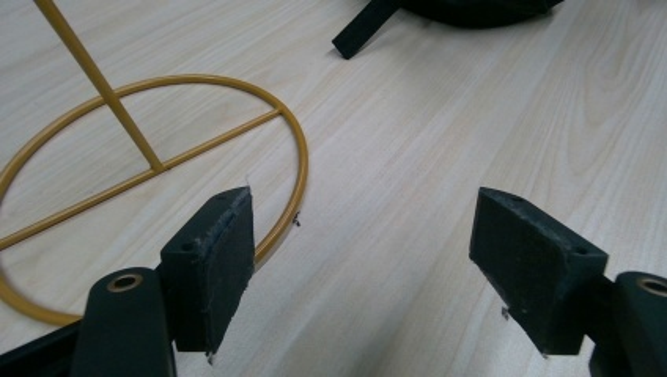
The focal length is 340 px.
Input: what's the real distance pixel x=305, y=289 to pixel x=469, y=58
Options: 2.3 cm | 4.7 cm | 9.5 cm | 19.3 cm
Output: 19.3 cm
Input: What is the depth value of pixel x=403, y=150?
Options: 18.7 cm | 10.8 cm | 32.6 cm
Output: 18.7 cm
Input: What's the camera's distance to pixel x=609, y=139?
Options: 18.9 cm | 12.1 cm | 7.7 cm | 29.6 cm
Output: 18.9 cm
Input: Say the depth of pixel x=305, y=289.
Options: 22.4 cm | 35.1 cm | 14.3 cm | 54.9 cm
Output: 14.3 cm
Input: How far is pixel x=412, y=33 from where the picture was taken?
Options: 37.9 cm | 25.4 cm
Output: 25.4 cm
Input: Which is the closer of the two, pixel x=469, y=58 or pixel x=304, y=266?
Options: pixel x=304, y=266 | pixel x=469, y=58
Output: pixel x=304, y=266
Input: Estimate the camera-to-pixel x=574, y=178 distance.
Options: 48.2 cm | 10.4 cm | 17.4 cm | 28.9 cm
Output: 17.4 cm
